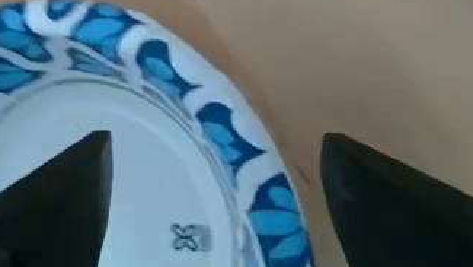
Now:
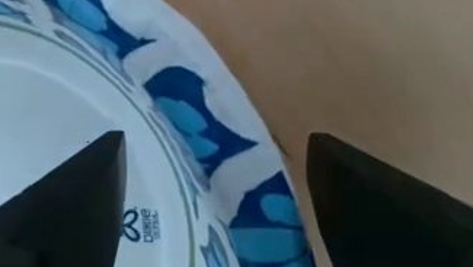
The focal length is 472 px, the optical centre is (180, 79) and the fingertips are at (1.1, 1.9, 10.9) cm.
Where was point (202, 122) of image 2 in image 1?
[230, 137]
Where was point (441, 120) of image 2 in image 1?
[424, 150]
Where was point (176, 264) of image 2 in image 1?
out of view
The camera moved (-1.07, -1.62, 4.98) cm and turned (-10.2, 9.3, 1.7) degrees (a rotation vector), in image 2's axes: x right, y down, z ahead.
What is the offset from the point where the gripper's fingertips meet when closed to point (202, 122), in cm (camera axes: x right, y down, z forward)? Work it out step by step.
Same point in image 1: (230, 137)
Lens distortion: small
Without the rotation = (230, 137) rotated by (10.2, -9.3, -1.7) degrees = (153, 52)
Shift in y = 52 - 122 = -70 px
Pixels from centre = 52 - 79 = -27 px
Depth = (focal length × move down - pixels from centre × move ahead) / shift = (472 × (-1.62) - (-27) × 4.98) / (-70) = (-764.64 - (-134.46)) / (-70) = -630.18 / (-70) = 9.0 cm
Right of the camera = (x - centre x) × depth / focal length = (202 - 180) × 9.0 / 472 = 0.4 cm
Down from the camera = (y - centre y) × depth / focal length = (122 - 79) × 9.0 / 472 = 0.8 cm
Offset = (right, down, depth) - fingertips = (0.4, 0.8, 9.0) - (1.1, 1.9, 10.9) = (-0.7, -1.1, -1.9) cm
If I closed now, would that point be between the fingertips? maybe
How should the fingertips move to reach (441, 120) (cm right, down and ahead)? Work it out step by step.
Same point in image 1: (424, 150)
Lens distortion: small
Without the rotation = (424, 150) rotated by (10.2, -9.3, -1.7) degrees = (332, 58)
Shift in x = 332 - 441 = -109 px
Pixels from centre = 332 - 180 = 152 px
Depth = (focal length × move right - pixels from centre × move ahead) / shift = (472 × (-1.07) - 152 × 4.98) / (-109) = (-505.04 - 756.96) / (-109) = -1262 / (-109) = 11.6 cm
Right of the camera = (x - centre x) × depth / focal length = (441 - 180) × 11.6 / 472 = 6.4 cm
Down from the camera = (y - centre y) × depth / focal length = (120 - 79) × 11.6 / 472 = 1.0 cm
Offset = (right, down, depth) - fingertips = (6.4, 1.0, 11.6) - (1.1, 1.9, 10.9) = (5.3, -0.9, 0.7) cm
If I closed now, would that point be between the fingertips? no
